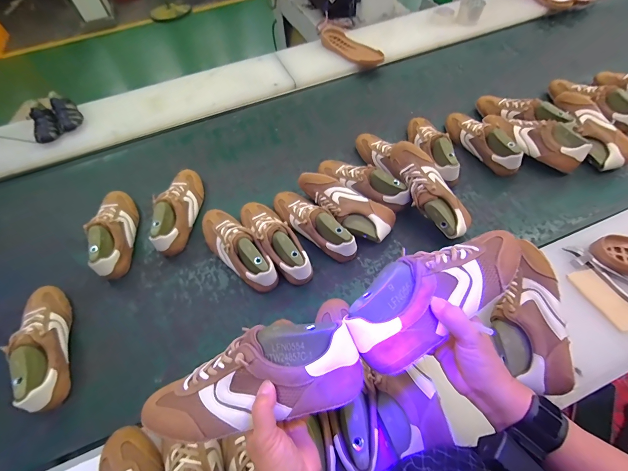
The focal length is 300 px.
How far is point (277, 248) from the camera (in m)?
0.672
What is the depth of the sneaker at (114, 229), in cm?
75.1
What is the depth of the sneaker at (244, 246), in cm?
69.8
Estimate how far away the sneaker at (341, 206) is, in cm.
76.0
